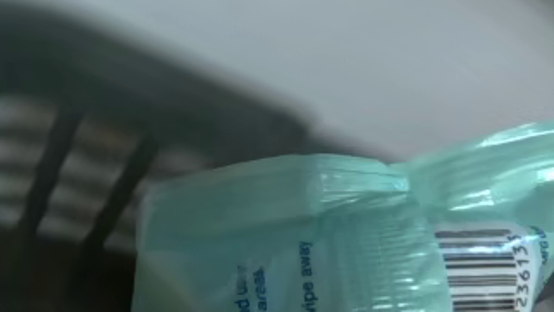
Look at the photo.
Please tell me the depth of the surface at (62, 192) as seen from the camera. It's roughly 285mm from the lens.
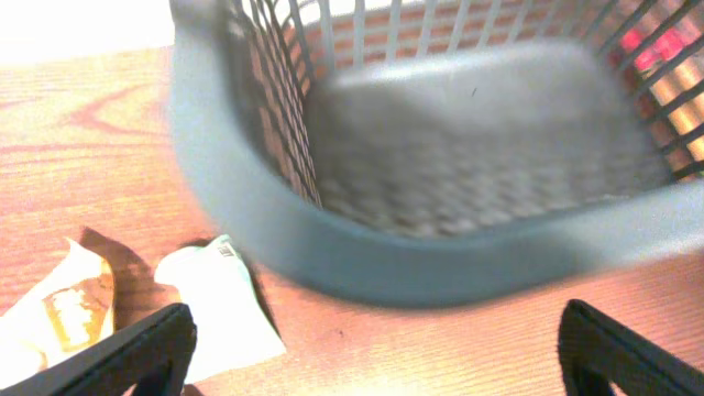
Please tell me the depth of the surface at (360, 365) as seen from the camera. It's roughly 324mm from the lens.
